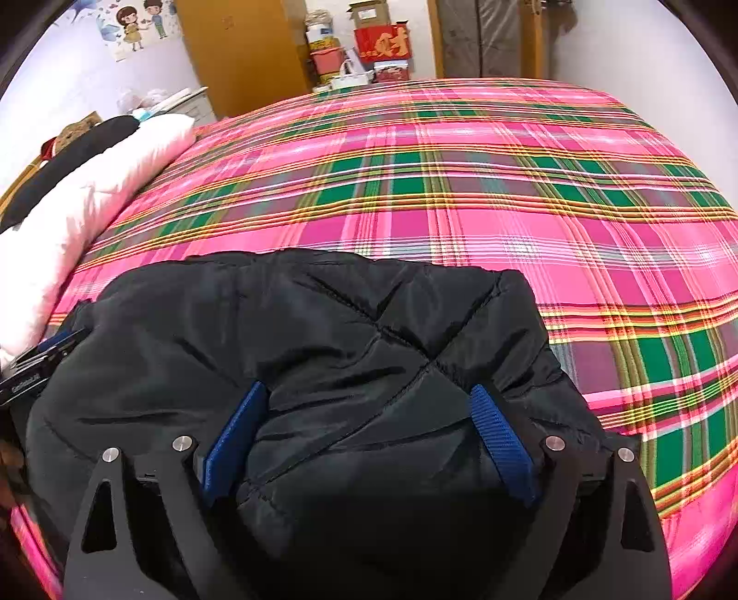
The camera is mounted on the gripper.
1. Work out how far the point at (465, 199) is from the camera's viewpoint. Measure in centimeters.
The point at (465, 199) sits about 25.0 cm away.
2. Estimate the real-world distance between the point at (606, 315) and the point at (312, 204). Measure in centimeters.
About 29.6 cm, straight-line.
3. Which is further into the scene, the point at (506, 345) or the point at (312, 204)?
The point at (312, 204), it's more distant.
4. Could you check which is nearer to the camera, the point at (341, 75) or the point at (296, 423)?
The point at (296, 423), I think.
